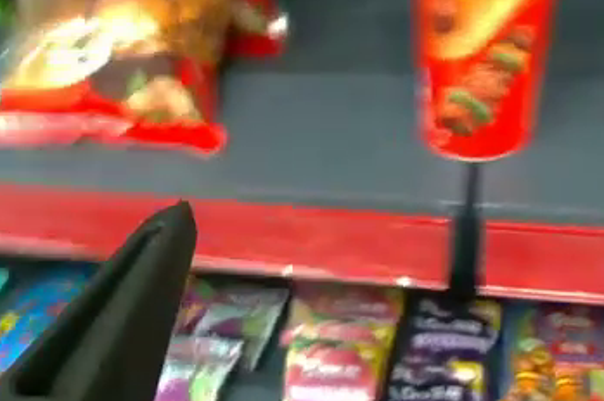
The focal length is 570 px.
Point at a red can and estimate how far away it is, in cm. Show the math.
Position in the image: (485, 37)
Edges: (417, 45), (546, 45)
Apparent size = 546 - 417 = 129 px
Physical size ~ 6.5 cm
Distance from the camera = focal length * physical size / apparent size = 570 * 6.5 / 129 = 28.7 cm
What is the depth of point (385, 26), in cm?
46.3
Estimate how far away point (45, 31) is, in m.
0.376
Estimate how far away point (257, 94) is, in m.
0.412
